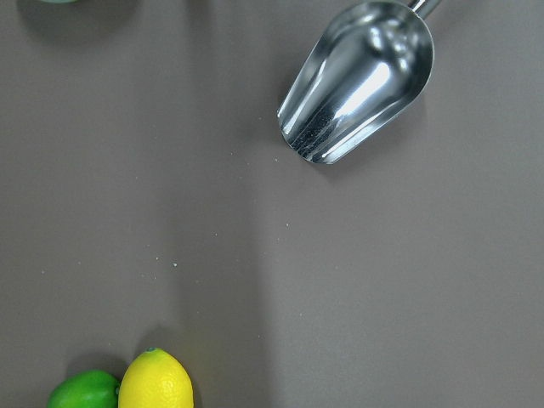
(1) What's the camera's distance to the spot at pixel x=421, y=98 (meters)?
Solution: 0.363 m
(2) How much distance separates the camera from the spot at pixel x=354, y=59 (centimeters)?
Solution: 34.3 cm
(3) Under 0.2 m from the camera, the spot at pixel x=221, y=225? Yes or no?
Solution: No
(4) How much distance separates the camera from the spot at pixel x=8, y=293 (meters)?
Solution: 0.409 m
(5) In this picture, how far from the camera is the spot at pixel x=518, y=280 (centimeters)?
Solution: 35.7 cm
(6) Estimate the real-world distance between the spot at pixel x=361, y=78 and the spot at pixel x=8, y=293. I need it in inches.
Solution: 16.3 in
